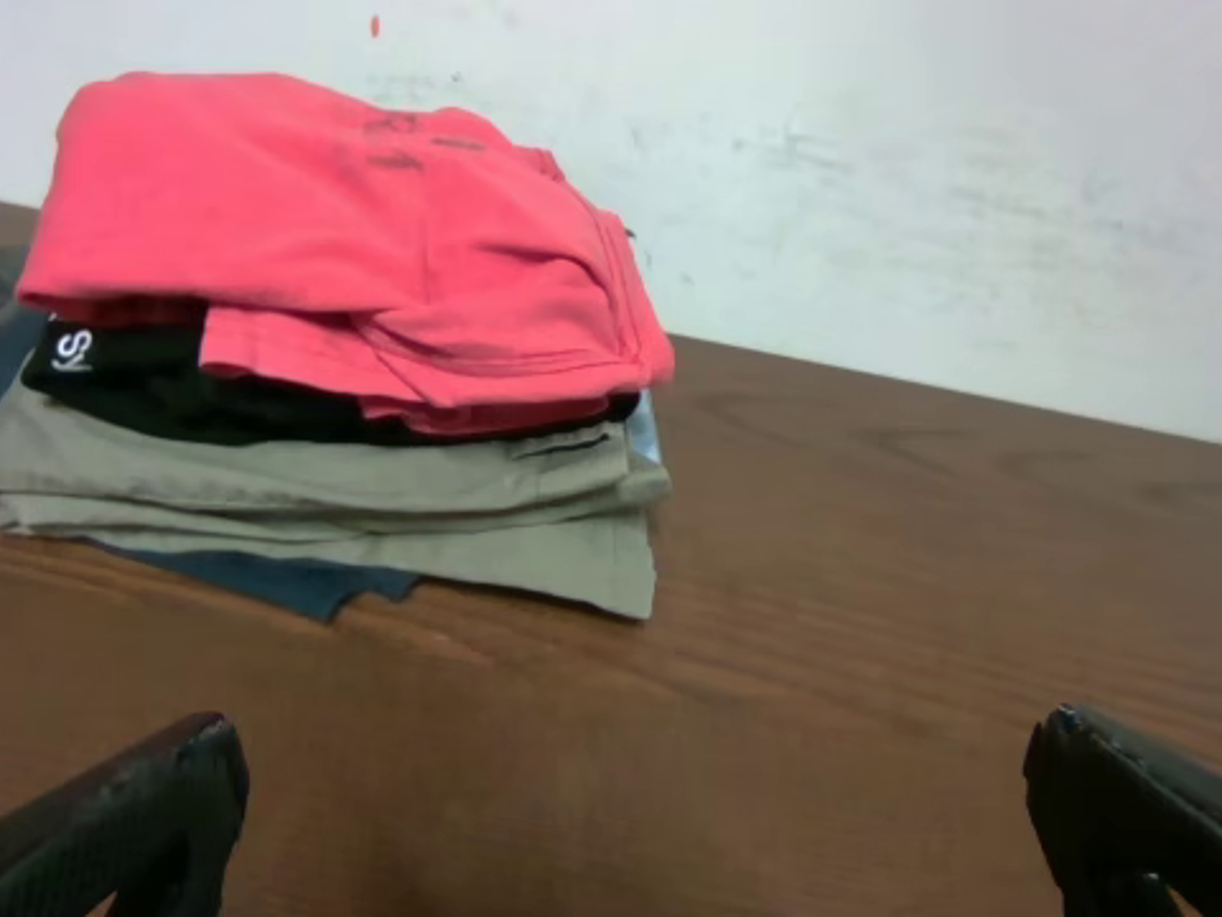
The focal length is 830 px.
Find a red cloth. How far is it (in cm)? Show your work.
Location: (388, 243)
Edges: (57, 161), (660, 331)
Apparent size = √((660 − 57)² + (331 − 161)²) = 627 px
True size ≈ 23.0 cm
Depth = focal length × true size ÷ apparent size = 830 × 23.0 ÷ 627 = 30.4 cm
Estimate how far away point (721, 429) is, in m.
0.506
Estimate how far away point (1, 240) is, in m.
0.534
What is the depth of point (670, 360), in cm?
34.3
